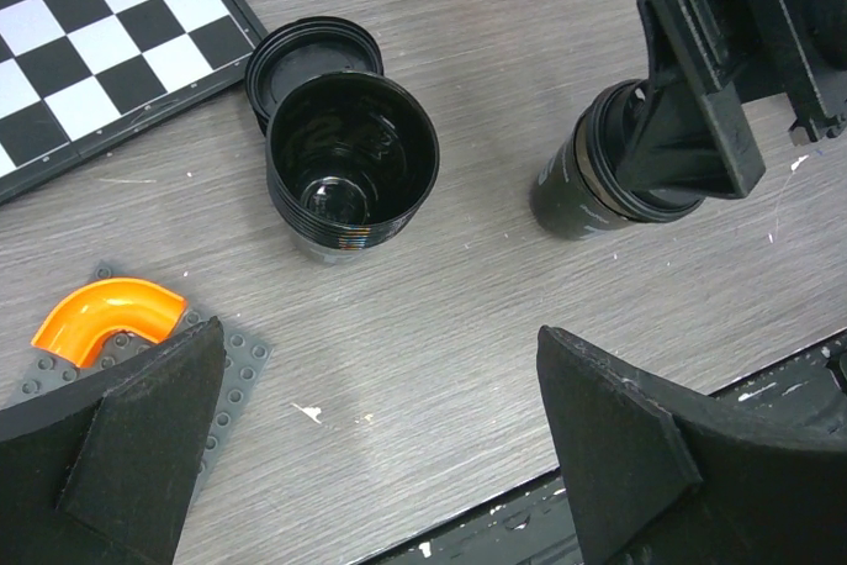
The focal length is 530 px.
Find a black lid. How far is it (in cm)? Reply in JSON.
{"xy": [324, 43], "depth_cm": 37.2}
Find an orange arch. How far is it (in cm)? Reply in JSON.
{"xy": [117, 305], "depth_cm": 32.4}
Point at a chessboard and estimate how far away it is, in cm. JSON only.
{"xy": [30, 64], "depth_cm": 35.4}
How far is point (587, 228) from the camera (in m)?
0.373
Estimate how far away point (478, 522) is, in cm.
36.4
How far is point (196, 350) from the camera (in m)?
0.129
